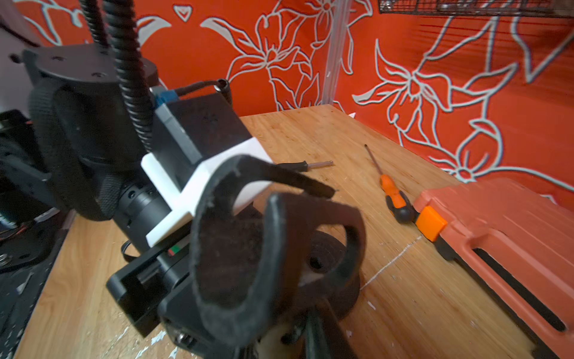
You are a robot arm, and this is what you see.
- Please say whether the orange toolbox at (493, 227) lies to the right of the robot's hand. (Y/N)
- Y.
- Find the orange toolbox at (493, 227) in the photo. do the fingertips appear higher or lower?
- The fingertips are lower in the photo.
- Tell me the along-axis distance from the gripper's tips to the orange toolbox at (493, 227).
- Roughly 143 mm ahead of the tips.
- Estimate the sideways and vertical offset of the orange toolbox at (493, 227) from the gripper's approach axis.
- The gripper should go 273 mm right and 84 mm down.
